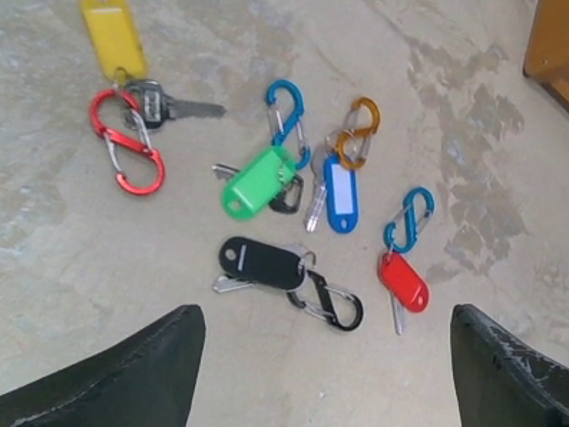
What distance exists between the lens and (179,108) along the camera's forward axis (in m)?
0.292

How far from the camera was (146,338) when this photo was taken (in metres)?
0.117

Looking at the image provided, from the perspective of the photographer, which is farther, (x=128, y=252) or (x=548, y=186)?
(x=548, y=186)

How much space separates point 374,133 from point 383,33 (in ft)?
0.236

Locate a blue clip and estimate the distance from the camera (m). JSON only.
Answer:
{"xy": [285, 115], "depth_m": 0.323}

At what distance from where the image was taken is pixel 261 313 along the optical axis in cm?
30.3

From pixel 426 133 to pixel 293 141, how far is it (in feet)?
0.355

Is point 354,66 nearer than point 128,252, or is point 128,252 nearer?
point 128,252

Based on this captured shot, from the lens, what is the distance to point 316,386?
31.4 cm

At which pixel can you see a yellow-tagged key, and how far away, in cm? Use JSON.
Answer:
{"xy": [113, 32], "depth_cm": 27.8}

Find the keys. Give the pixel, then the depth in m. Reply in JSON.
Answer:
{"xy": [260, 179], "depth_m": 0.304}

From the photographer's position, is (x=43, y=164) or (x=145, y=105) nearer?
(x=43, y=164)

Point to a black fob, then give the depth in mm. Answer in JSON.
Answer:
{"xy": [260, 261], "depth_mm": 299}

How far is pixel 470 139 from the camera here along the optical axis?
0.400 m

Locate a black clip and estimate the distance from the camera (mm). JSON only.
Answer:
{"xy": [337, 303], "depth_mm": 328}

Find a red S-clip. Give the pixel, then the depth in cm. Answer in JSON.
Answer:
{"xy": [126, 142], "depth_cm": 27.2}

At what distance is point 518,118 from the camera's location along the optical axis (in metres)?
0.431

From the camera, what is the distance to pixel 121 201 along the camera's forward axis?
0.274 metres

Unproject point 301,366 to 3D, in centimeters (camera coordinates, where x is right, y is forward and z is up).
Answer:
(1.0, 31.1, -8.5)

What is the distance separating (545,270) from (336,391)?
21.9 centimetres

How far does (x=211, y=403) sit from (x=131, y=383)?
19.5 cm

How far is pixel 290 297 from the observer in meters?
0.309

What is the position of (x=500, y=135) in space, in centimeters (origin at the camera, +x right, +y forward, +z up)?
(16.8, 41.8, 6.1)
